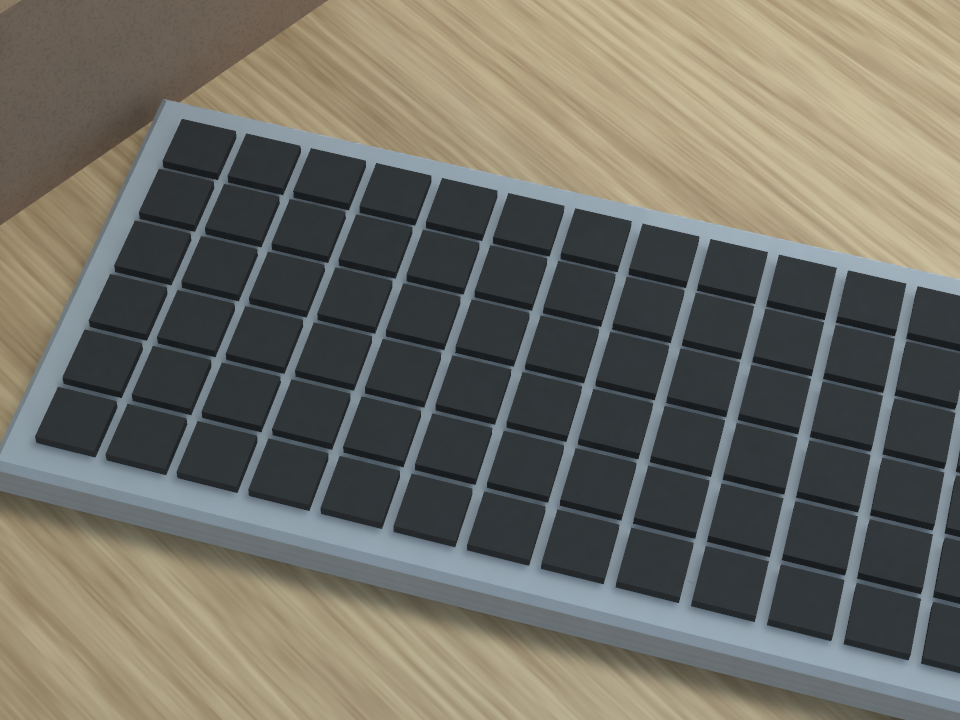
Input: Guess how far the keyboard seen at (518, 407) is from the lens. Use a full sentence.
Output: The keyboard seen at (518, 407) has a depth from the camera of 59.1 cm.
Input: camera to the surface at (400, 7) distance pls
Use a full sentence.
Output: From where the picture was taken, the surface at (400, 7) is about 69.5 cm away.
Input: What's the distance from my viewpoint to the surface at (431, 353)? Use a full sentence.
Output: The camera depth at the surface at (431, 353) is 60.1 cm.
